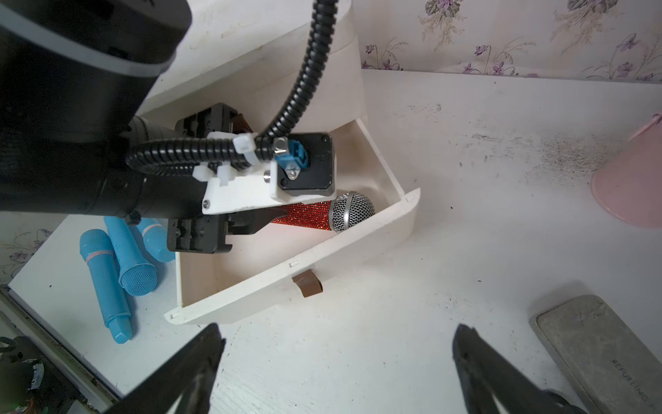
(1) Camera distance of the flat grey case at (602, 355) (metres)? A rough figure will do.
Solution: 0.23
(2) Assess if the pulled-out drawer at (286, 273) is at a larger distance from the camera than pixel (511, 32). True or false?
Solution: False
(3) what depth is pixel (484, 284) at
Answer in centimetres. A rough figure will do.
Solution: 30
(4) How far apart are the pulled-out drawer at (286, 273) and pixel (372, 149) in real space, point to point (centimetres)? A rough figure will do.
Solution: 15
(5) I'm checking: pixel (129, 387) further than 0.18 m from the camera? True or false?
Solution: True
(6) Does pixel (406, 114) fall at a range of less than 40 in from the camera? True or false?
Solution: True
